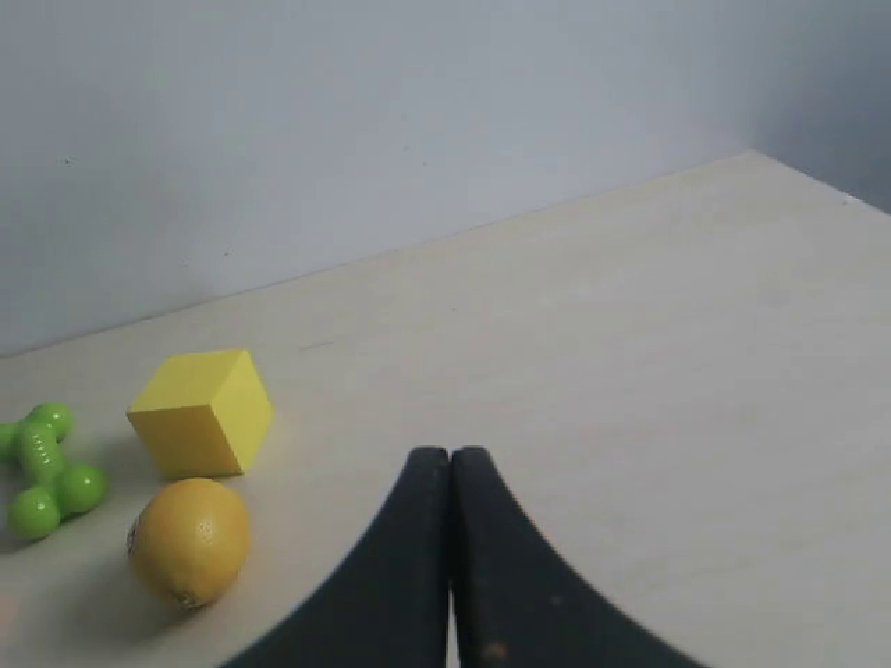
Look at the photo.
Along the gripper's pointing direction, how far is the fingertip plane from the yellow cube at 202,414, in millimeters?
273 millimetres
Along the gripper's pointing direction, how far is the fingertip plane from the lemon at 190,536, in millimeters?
178 millimetres
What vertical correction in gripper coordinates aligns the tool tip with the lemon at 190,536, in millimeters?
Down by 149 millimetres
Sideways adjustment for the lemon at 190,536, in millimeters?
Left by 123 millimetres
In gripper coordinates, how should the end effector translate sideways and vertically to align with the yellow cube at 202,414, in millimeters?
Left by 146 millimetres and down by 135 millimetres
